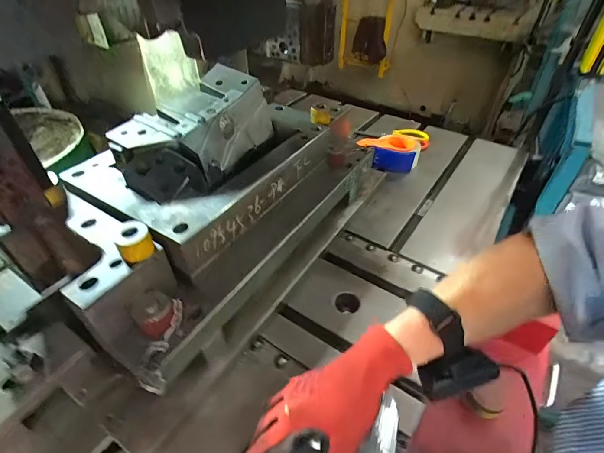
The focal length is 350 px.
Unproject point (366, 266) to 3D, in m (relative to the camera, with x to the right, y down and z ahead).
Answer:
(0.128, 0.078, 0.682)

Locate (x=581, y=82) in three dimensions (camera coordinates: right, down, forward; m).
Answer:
(0.727, -0.376, 0.902)

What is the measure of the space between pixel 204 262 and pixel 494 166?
2.727 feet

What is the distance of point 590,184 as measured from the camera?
1.099 metres

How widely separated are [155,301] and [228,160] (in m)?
0.259

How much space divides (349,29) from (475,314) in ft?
8.507

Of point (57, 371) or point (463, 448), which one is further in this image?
point (463, 448)

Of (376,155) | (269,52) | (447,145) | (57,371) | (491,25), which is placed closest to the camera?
(57,371)

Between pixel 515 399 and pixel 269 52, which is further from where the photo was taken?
pixel 269 52

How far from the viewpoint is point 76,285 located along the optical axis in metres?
0.396

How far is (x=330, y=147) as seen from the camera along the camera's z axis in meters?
0.680

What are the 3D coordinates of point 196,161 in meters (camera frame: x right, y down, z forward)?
(-0.157, -0.097, 0.514)

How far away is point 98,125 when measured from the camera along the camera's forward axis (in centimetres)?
179.8

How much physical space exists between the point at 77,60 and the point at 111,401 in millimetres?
1618

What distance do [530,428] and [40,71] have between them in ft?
7.504

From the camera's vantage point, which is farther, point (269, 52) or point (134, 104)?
point (134, 104)

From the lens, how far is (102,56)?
1431 millimetres

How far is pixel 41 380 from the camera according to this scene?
1.524ft

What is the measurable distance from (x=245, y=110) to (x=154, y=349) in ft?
1.303

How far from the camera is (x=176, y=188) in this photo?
1.631 feet

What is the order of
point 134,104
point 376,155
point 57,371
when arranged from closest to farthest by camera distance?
point 57,371 < point 376,155 < point 134,104

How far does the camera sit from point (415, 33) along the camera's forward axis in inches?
89.95

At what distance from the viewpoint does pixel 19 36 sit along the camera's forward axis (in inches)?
61.87
